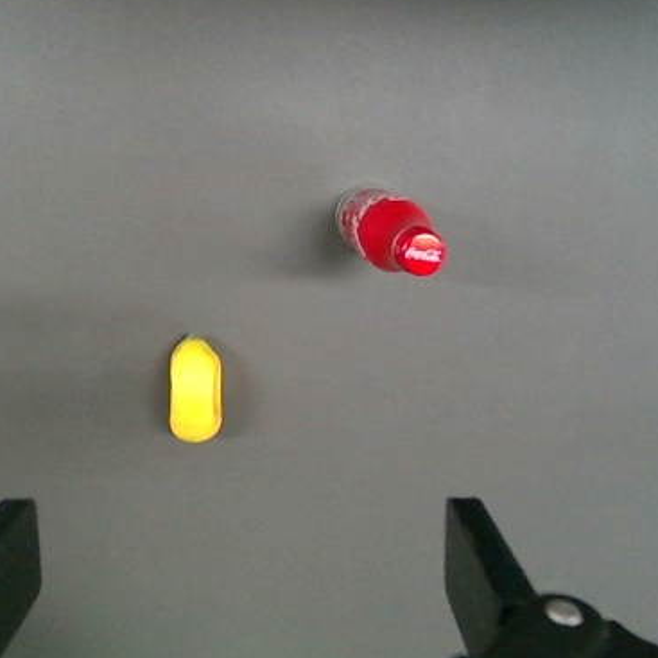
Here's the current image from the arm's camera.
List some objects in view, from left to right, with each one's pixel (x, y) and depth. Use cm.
yellow object: [196, 370], 57.1 cm
red soda bottle: [395, 233], 45.7 cm

